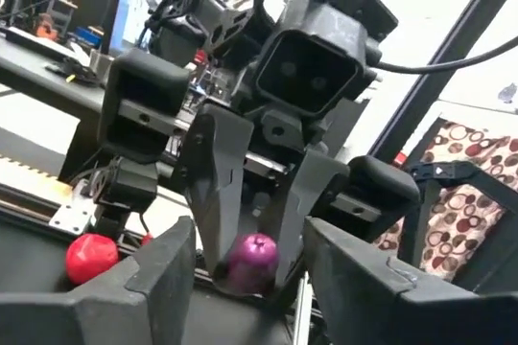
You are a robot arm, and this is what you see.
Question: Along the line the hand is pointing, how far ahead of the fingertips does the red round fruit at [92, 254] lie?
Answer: 256 mm

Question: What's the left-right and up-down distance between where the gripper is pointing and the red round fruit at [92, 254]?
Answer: 185 mm left; 185 mm down

